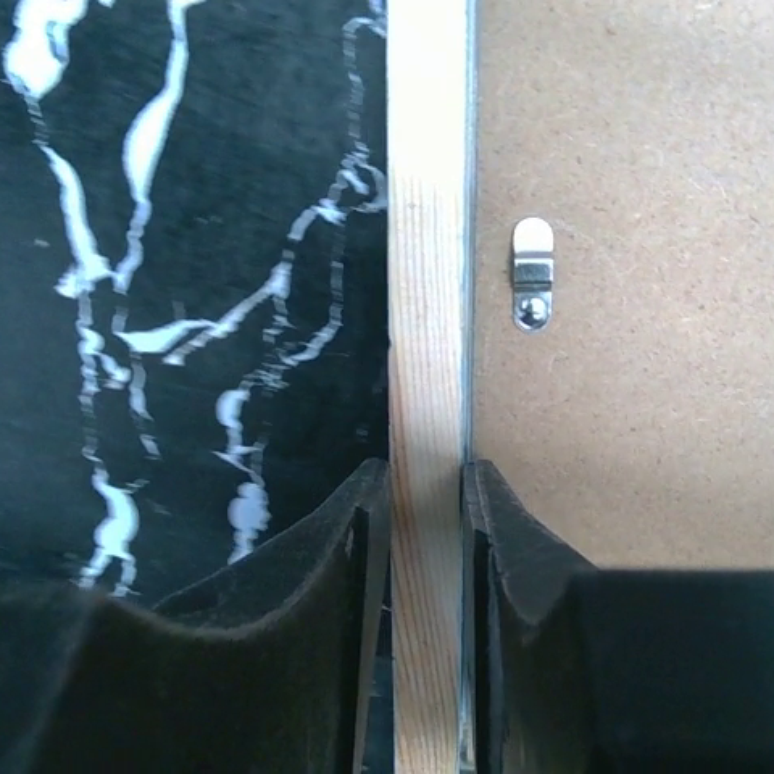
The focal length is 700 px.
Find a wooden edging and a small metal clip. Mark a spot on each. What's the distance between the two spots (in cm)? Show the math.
Wooden edging: at (415, 382), depth: about 14.7 cm
Small metal clip: at (532, 234), depth: about 14.3 cm
Difference in the image plane: about 3.9 cm
Depth difference = 14.7 - 14.3 = 0.4 cm
Distance = sqrt(difference in the image plane^2 + depth difference^2) = sqrt(3.9^2 + 0.4^2) = 3.9 cm
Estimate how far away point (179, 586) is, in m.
0.177
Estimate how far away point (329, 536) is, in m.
0.101
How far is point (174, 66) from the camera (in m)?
0.145
